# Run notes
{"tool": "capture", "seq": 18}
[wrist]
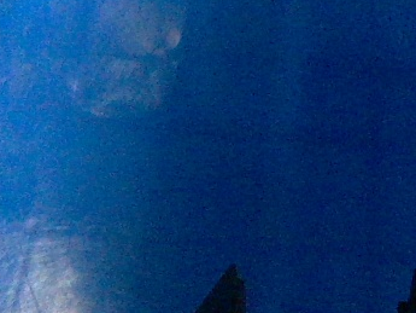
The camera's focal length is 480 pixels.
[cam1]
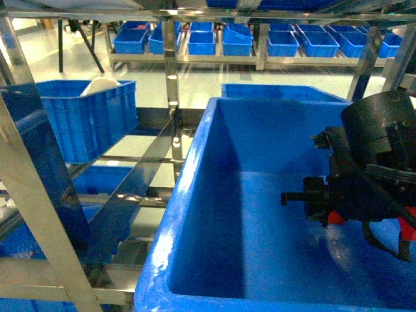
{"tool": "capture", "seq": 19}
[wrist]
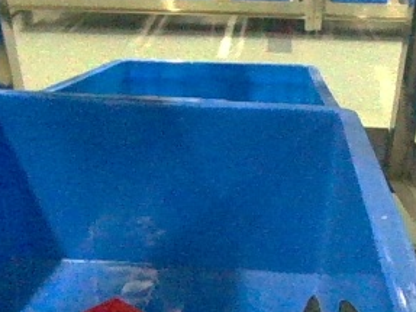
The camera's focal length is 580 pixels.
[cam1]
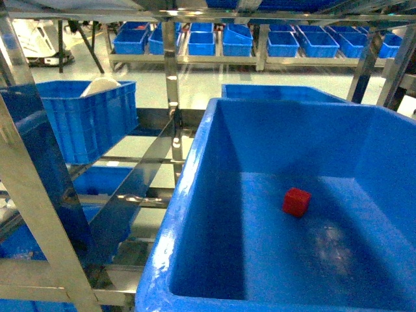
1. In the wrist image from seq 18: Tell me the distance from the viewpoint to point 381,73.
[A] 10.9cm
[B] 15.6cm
[B] 15.6cm
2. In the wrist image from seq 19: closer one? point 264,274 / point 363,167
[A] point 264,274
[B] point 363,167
[B] point 363,167
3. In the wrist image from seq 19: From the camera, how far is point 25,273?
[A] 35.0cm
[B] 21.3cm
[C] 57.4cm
[C] 57.4cm
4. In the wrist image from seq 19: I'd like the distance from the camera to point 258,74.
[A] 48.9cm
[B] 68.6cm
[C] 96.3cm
[C] 96.3cm
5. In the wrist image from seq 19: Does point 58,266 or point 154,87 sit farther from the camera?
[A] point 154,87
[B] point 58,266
[A] point 154,87
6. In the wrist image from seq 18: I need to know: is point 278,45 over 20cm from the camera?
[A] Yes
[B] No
[B] No
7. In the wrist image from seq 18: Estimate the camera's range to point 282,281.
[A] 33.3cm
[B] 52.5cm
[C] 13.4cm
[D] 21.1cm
[C] 13.4cm
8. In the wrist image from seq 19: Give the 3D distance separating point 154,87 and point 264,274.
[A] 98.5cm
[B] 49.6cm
[B] 49.6cm
